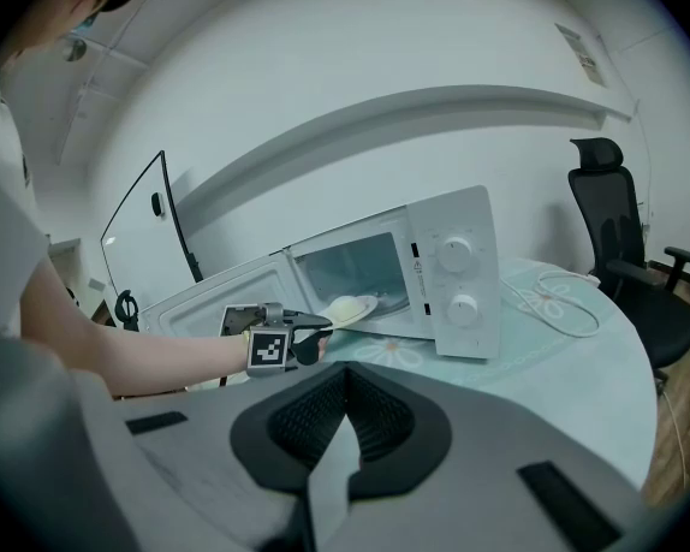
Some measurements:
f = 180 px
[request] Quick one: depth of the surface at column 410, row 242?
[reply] 26.1 cm
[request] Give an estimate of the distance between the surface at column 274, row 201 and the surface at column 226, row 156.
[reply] 34.5 cm
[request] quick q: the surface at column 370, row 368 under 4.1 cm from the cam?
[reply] nope
